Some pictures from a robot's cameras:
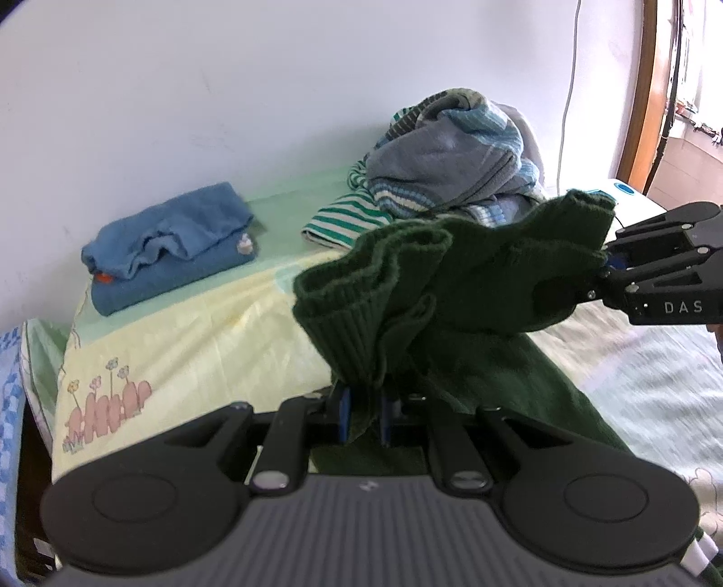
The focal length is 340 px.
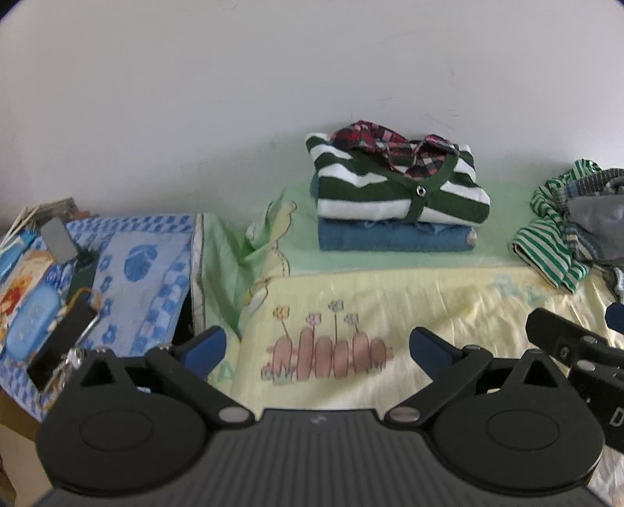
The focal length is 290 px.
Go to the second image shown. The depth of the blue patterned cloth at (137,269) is 403 millimeters.
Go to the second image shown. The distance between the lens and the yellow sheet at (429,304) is 328 millimeters.
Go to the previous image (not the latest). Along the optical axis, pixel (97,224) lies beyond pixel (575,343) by 113 millimeters.
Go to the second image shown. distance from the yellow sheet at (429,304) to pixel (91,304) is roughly 497 millimeters
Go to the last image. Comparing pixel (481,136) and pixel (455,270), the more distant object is pixel (481,136).
